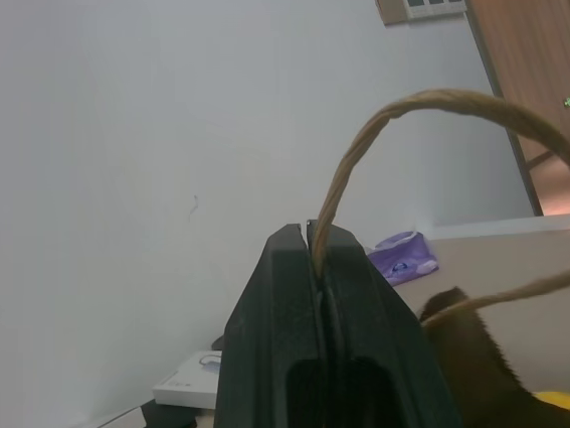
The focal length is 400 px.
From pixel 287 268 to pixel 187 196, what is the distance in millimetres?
636

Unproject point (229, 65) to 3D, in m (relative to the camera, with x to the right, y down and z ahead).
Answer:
(-0.108, -0.291, 0.774)

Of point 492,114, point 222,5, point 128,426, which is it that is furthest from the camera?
point 222,5

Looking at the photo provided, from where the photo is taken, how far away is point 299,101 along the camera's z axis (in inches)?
31.97

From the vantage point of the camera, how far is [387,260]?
27.02 inches

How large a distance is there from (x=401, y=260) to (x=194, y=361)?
373mm

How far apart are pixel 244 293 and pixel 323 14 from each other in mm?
898

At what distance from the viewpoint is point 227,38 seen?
77.8 cm

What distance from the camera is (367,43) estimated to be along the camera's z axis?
89.5 centimetres

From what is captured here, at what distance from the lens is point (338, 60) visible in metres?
0.854

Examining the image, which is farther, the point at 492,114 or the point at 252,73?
the point at 252,73

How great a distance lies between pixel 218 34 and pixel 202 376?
62.4 centimetres

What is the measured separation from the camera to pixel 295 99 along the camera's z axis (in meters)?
0.809

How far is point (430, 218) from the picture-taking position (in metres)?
0.938

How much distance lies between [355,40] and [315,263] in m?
0.909

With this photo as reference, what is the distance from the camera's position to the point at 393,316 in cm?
6.3

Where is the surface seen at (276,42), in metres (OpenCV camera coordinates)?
(-0.016, -0.349, 0.805)

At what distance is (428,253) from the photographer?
68.0 centimetres

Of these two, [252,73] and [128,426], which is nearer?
[128,426]

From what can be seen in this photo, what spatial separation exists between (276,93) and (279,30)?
13.3 cm

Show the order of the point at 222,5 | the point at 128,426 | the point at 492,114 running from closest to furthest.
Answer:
the point at 492,114, the point at 128,426, the point at 222,5

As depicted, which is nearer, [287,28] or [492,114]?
[492,114]

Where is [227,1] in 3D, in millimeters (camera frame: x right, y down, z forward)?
(-114, -424, 783)
